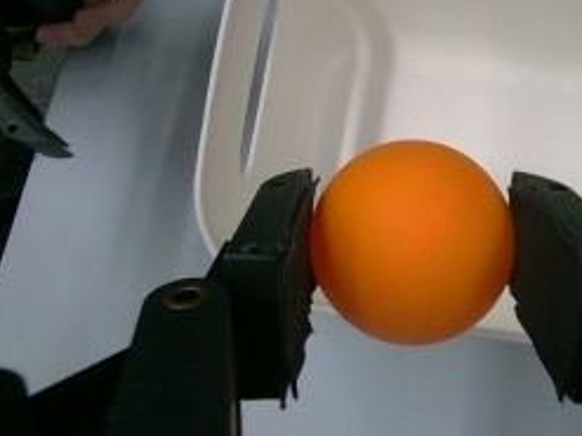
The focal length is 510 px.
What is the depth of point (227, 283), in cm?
7.1
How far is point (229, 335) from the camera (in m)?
0.06
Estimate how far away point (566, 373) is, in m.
0.07
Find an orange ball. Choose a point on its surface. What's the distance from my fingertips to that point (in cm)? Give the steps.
Where the fingertips would meet: at (400, 201), depth ≈ 11.2 cm
Orange ball: at (411, 234), depth ≈ 7.1 cm
Forward = object depth − fingertip depth = 7.1 − 11.2 = -4.1 cm
Right of the fingertips ≈ -0.2 cm
Down from the fingertips ≈ 0.2 cm
Distance = √(forward² + right² + down²) = √((-4.1)² + (-0.2)² + 0.2²) = 4.1 cm
